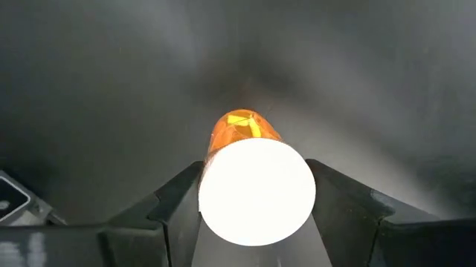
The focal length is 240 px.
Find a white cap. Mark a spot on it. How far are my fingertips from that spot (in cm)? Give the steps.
Where the fingertips would meet: pixel (260, 173), depth ≈ 10.9 cm
White cap: pixel (256, 193), depth ≈ 8.8 cm
Forward = object depth - fingertip depth = 8.8 - 10.9 = -2.1 cm
Right of the fingertips ≈ -0.3 cm
Down from the fingertips ≈ 0.4 cm
Straight-line distance = √(forward² + right² + down²) = √((-2.1)² + (-0.3)² + 0.4²) = 2.2 cm
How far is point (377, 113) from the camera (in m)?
0.213
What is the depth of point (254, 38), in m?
0.203
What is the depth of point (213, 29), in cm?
20.4
